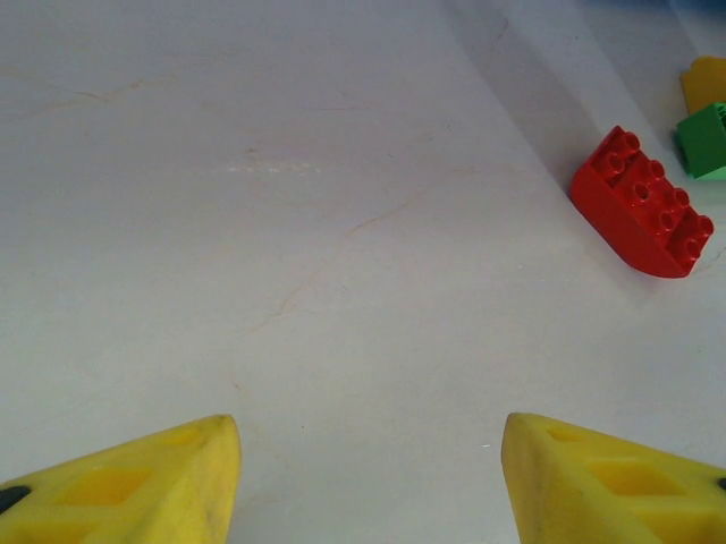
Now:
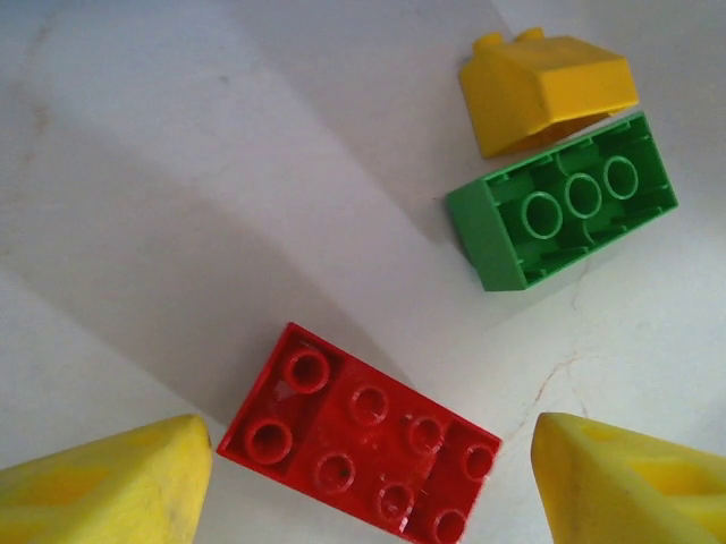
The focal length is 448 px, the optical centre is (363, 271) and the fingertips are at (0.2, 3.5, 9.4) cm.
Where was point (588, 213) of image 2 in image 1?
out of view
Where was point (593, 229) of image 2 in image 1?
out of view
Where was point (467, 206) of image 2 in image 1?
[698, 123]
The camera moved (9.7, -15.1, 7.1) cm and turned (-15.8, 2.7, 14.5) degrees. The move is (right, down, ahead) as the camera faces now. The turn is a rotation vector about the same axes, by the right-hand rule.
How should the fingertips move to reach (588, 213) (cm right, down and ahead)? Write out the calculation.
Match in image 1: out of view, so can't triangulate
Depth by eye: about 12.6 cm
Right of the camera = (x - centre x) * depth / focal length = (588 - 363) * 12.6 / 448 = 6.3 cm
Down from the camera = (y - centre y) * depth / focal length = (213 - 271) * 12.6 / 448 = -1.6 cm
From the fingertips = (right, down, depth) - fingertips = (6.3, -1.6, 12.6) - (0.2, 3.5, 9.4) = (6.1, -5.1, 3.2) cm
If I closed now, would that point be between the fingertips? no
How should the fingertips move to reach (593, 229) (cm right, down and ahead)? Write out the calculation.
Match in image 1: out of view, so can't triangulate
Depth by eye: about 13.9 cm
Right of the camera = (x - centre x) * depth / focal length = (593 - 363) * 13.9 / 448 = 7.1 cm
Down from the camera = (y - centre y) * depth / focal length = (229 - 271) * 13.9 / 448 = -1.3 cm
From the fingertips = (right, down, depth) - fingertips = (7.1, -1.3, 13.9) - (0.2, 3.5, 9.4) = (6.9, -4.8, 4.5) cm
If I closed now, would that point be between the fingertips? no
